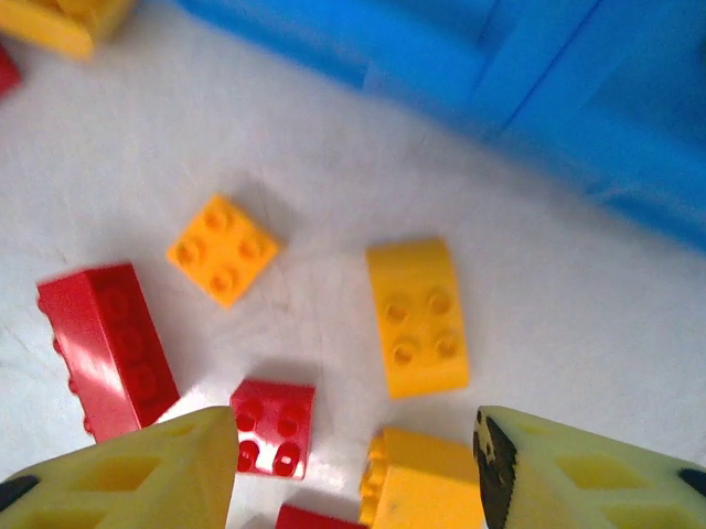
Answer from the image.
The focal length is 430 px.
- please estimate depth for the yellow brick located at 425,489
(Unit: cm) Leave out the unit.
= 15.4
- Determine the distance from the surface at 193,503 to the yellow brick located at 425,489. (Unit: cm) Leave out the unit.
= 10.8
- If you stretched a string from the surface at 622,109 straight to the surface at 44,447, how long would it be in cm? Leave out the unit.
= 28.2
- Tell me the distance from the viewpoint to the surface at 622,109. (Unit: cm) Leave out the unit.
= 16.9
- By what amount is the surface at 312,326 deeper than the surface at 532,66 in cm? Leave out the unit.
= 7.5
